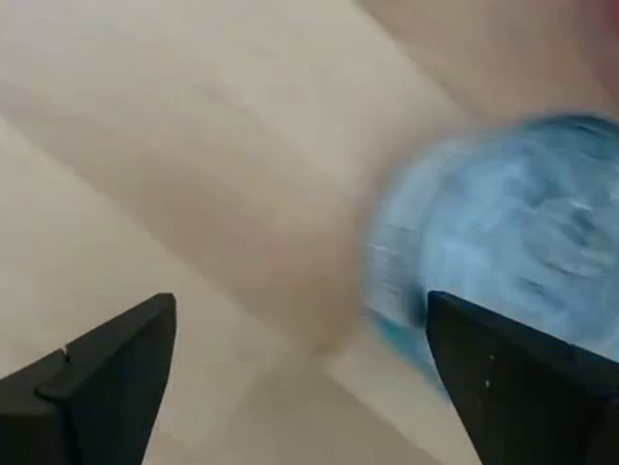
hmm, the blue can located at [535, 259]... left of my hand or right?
Right.
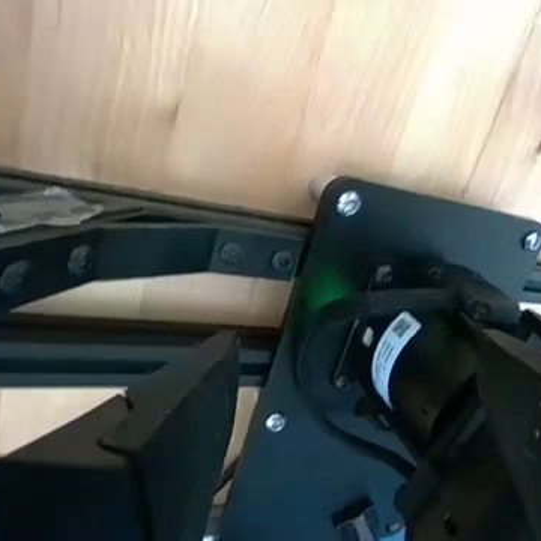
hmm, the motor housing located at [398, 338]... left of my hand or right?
Right.
